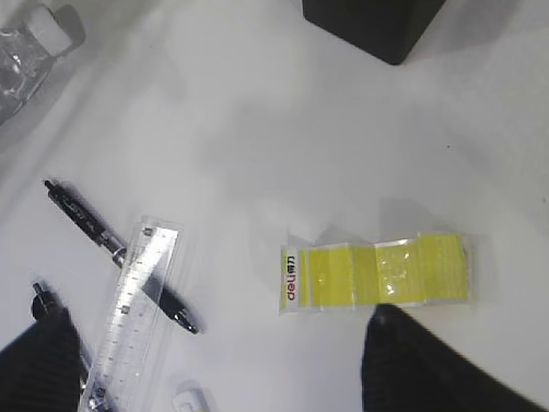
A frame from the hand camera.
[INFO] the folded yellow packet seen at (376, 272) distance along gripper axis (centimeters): 17
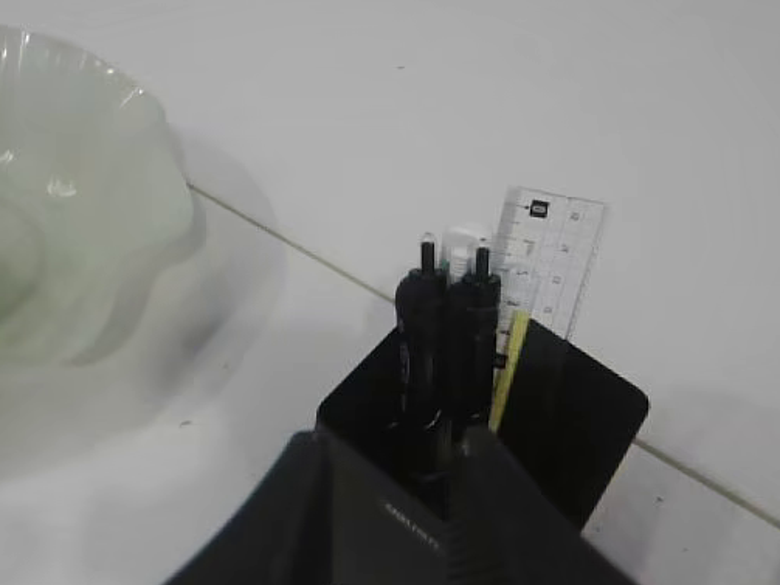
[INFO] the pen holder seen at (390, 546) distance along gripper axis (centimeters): 7
